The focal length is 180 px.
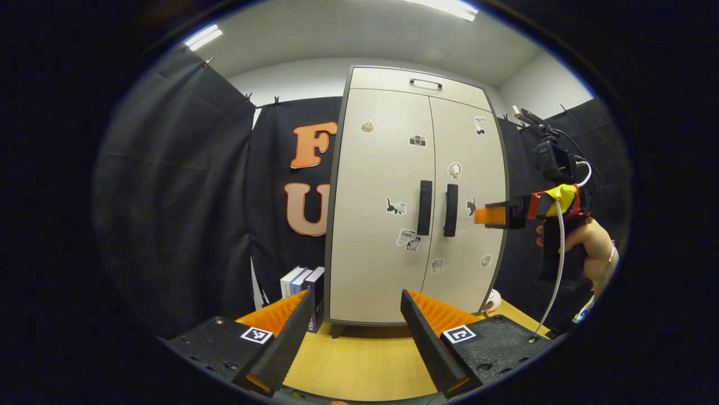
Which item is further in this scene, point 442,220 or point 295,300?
point 442,220

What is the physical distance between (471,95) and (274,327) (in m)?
0.811

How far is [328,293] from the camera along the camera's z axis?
0.458m

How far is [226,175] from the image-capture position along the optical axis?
31.27 inches

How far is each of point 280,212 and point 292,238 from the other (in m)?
0.192

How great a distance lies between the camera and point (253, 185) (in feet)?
3.168

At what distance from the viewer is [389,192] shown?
0.451 metres

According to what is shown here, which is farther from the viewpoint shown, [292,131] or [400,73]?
[292,131]

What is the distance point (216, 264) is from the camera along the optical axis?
71.4 centimetres

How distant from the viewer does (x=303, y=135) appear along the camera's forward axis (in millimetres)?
956

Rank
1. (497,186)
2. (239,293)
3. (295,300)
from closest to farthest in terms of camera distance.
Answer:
1. (295,300)
2. (497,186)
3. (239,293)

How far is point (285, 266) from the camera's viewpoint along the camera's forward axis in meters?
1.017

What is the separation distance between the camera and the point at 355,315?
45.7 cm

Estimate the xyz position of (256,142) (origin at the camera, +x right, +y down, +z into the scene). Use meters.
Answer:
(-0.650, -0.461, 0.968)

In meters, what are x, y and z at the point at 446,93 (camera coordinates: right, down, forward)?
(0.309, -0.444, 0.453)

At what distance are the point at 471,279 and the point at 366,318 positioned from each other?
35.8cm

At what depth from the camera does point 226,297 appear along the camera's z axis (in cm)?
73.5

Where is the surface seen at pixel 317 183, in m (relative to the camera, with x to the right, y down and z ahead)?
(-0.217, -0.135, 0.957)

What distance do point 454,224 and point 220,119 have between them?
3.891ft

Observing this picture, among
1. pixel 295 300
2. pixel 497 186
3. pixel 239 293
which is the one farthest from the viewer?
pixel 239 293

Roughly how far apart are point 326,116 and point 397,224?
34.73 inches

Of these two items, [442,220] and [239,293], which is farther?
[239,293]

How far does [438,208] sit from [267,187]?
943 mm
